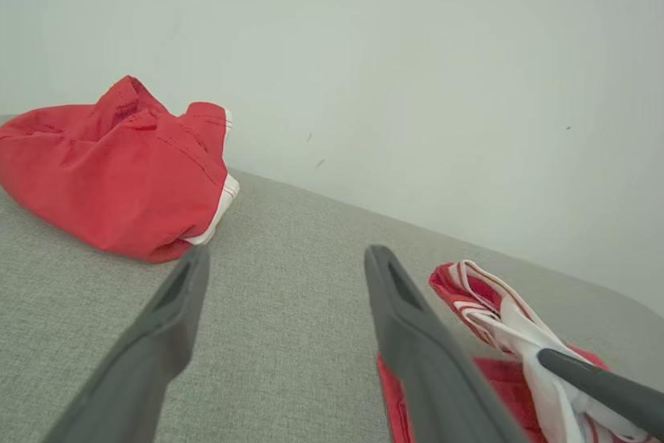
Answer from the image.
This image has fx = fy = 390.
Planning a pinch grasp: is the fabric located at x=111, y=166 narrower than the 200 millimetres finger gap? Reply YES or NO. YES
